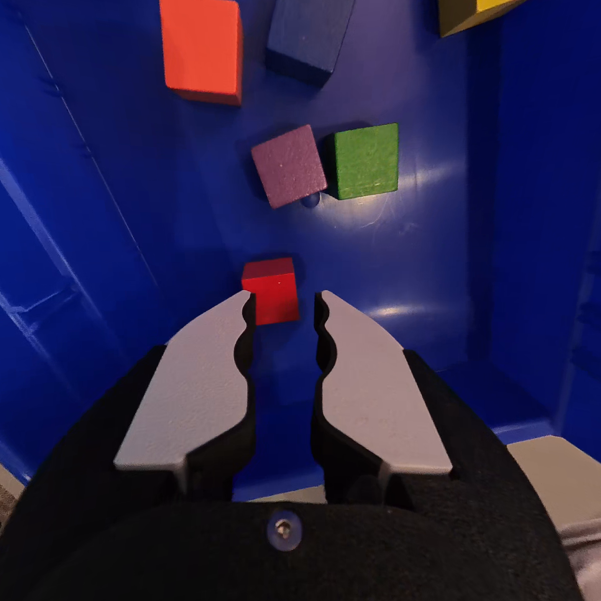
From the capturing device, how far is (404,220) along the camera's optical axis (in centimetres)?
16.4

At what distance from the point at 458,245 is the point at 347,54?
106 mm

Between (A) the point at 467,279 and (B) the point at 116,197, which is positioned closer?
(B) the point at 116,197

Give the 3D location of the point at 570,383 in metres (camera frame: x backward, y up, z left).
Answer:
(-0.152, -0.040, -0.129)

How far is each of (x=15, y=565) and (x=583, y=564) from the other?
0.521 meters

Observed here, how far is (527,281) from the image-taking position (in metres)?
0.160

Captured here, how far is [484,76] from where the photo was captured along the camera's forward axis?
0.464ft

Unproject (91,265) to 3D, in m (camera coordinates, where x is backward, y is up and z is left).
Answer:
(-0.123, 0.014, 0.085)

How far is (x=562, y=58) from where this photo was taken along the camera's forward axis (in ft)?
0.384

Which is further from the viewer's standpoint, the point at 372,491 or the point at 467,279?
the point at 467,279

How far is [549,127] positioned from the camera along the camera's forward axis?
5.05 inches

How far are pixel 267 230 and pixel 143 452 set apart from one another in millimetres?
120

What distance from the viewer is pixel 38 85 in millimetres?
119

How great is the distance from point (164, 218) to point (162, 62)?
0.205 feet

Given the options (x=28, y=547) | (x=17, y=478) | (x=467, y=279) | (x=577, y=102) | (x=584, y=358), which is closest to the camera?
(x=28, y=547)

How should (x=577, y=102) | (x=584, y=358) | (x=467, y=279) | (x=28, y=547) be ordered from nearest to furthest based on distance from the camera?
(x=28, y=547) → (x=577, y=102) → (x=584, y=358) → (x=467, y=279)

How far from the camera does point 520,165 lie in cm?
14.5

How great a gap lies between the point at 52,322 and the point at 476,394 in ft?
0.702

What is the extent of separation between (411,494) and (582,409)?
5.74 inches

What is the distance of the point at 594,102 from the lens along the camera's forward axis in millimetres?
111

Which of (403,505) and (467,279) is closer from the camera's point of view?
(403,505)

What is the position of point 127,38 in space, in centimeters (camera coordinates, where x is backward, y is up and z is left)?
(-12.4, 10.3, 6.9)

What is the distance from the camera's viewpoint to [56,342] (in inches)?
3.94
